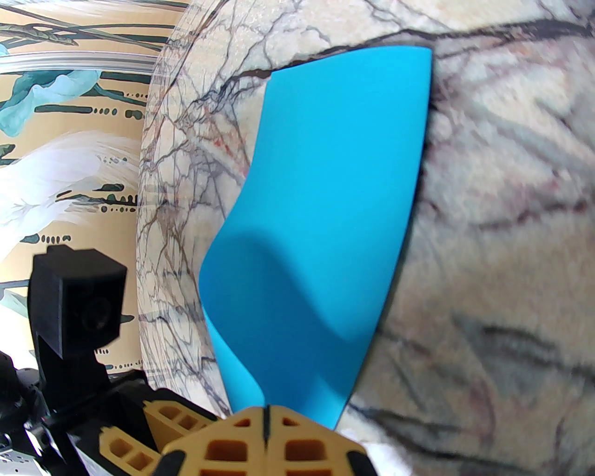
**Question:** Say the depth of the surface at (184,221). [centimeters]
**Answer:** about 26.9 cm

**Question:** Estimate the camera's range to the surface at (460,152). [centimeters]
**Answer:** about 6.6 cm

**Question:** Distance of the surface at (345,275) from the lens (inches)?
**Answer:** about 3.8 in

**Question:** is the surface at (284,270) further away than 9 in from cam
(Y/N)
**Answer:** N

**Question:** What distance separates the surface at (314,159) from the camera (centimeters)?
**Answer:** about 10.4 cm

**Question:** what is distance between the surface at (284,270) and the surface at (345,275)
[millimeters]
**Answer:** about 29 mm

